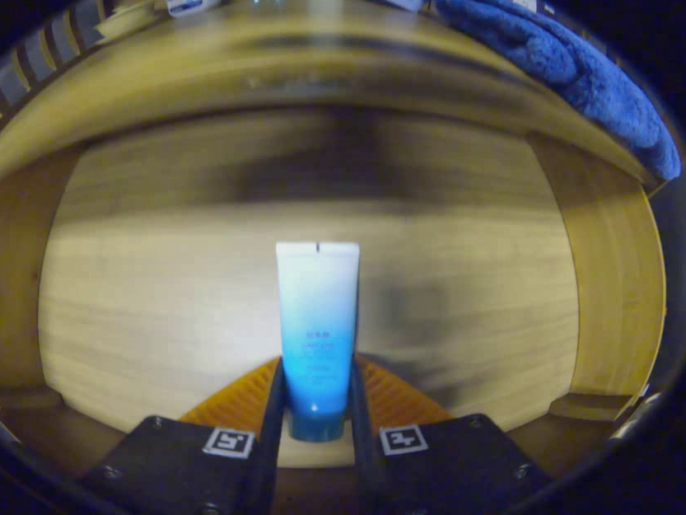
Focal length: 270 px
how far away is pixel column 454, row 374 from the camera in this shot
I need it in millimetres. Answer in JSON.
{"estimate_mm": 152}

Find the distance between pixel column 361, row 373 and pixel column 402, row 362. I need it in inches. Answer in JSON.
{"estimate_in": 1.6}

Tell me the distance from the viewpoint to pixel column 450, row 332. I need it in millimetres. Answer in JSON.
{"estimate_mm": 161}

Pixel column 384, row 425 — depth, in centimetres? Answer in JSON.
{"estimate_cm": 7.7}

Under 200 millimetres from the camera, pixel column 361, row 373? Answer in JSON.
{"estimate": true}

